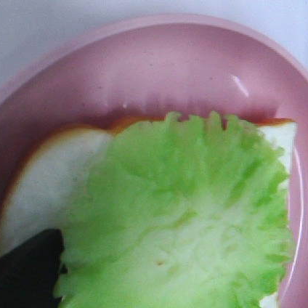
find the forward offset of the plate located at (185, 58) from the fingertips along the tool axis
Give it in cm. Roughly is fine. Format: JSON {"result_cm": 6}
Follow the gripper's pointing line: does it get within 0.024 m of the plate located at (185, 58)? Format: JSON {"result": false}
